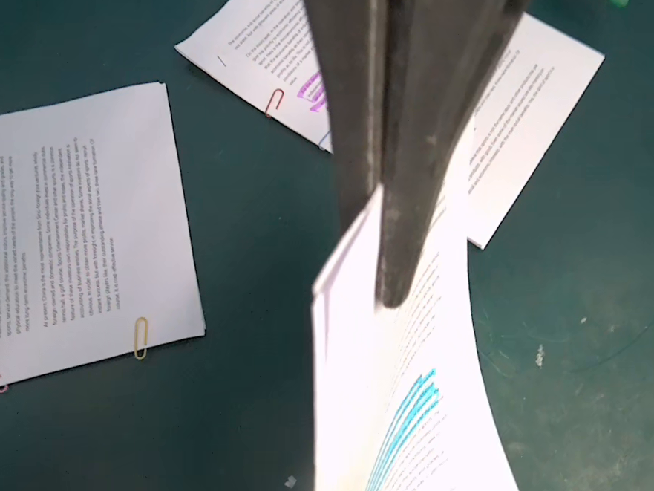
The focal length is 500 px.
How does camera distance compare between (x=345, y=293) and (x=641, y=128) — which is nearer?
(x=345, y=293)

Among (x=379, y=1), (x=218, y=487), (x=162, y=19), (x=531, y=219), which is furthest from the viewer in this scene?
(x=162, y=19)

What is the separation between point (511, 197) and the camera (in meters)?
0.383

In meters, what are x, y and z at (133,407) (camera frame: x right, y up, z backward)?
(-0.129, -0.103, -0.335)

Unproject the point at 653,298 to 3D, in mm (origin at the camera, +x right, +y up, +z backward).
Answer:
(241, -37, -348)

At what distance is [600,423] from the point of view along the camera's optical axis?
0.314 m

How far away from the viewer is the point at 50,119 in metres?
0.429

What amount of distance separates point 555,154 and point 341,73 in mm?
361

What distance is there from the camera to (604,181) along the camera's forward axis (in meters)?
0.387

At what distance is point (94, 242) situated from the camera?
38.4 centimetres

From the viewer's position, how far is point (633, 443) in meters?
0.308

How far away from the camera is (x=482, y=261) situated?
365mm

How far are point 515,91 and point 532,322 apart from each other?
0.186 m

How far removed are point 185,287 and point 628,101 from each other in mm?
383

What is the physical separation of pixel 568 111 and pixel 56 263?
41.2cm

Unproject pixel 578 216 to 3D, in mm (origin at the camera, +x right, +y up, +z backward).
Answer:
(195, 19, -376)

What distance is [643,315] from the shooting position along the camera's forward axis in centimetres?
34.3

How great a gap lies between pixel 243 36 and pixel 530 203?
0.274 m

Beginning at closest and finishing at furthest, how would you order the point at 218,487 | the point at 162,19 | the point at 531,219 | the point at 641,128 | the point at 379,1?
the point at 379,1 → the point at 218,487 → the point at 531,219 → the point at 641,128 → the point at 162,19

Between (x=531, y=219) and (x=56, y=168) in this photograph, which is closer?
(x=531, y=219)

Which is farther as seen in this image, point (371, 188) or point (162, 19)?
point (162, 19)

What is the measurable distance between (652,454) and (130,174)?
422mm

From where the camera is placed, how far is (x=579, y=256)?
363 millimetres
